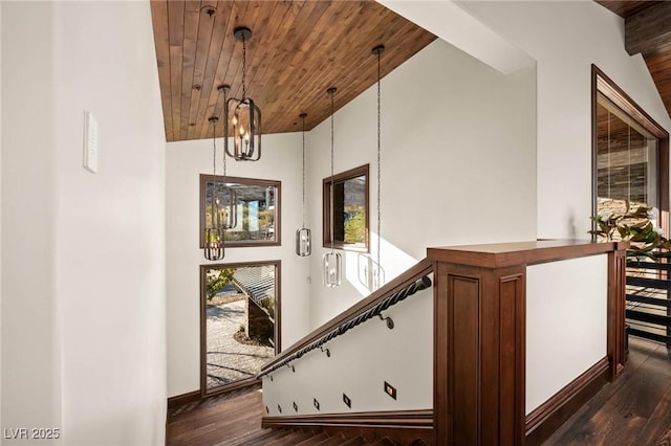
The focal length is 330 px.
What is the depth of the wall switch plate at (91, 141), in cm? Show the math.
Opposite edges: (90, 112), (90, 172)
Physical span ≈ 13.8 cm
Apparent span = 172 - 112 = 60 px
Distance from the camera = focal length · physical span / apparent span = 330 · 13.8 / 60 = 75.9 cm
